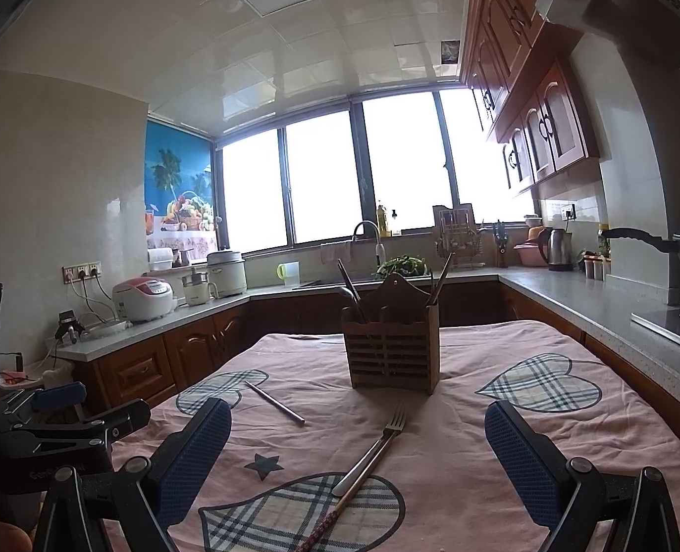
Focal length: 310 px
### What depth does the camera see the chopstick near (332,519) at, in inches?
In camera coordinates, the chopstick near (332,519) has a depth of 7.6 in.

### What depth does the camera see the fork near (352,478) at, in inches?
In camera coordinates, the fork near (352,478) has a depth of 9.7 in.

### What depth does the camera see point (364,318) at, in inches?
In camera coordinates, point (364,318) has a depth of 17.9 in.

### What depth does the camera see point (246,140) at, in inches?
In camera coordinates, point (246,140) has a depth of 96.1 in.

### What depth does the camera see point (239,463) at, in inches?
In camera coordinates, point (239,463) has a depth of 11.1 in.

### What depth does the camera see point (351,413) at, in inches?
In camera coordinates, point (351,413) has a depth of 15.0 in.

